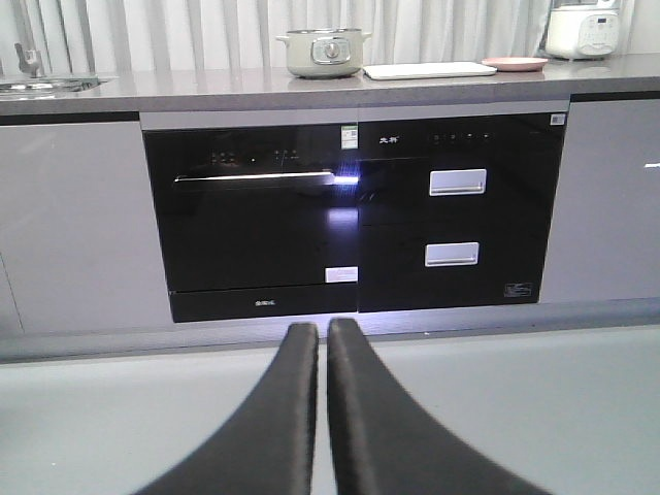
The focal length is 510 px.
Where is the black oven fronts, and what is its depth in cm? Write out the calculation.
Pixel: (248, 237)
Edge pixels: (159, 226), (553, 205)
Span in pixels = sqrt((553 - 159)**2 + (226 - 205)**2) = 395 px
Real span ~ 115.9 cm
Distance = focal length * real span / span in pixels = 510 * 115.9 / 395 = 149.6 cm
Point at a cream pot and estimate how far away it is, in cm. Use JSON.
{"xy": [323, 52], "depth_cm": 148.9}
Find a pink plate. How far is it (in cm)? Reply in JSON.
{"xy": [515, 64], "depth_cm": 153.3}
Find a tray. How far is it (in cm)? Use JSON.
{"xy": [430, 70], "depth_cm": 156.8}
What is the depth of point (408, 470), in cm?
6.3
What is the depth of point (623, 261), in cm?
162.0
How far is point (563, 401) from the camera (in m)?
1.38
